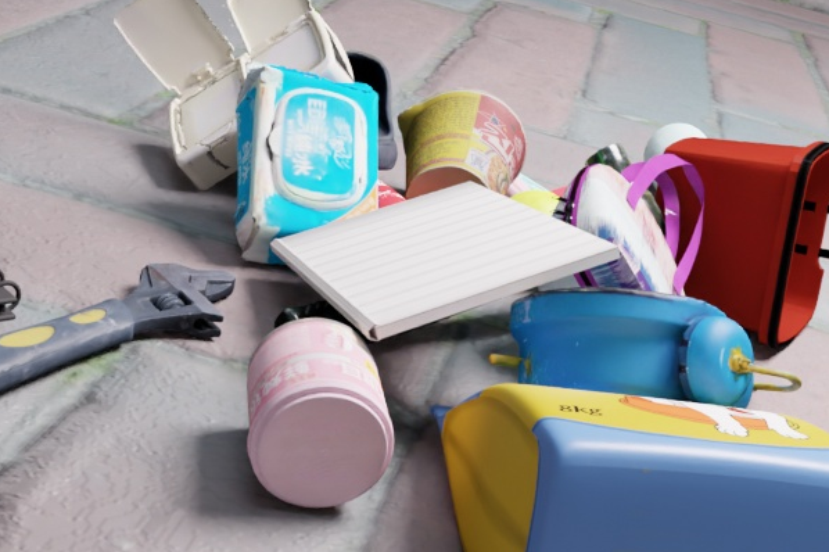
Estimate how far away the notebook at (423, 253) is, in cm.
74.6
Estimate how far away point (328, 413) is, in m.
0.586
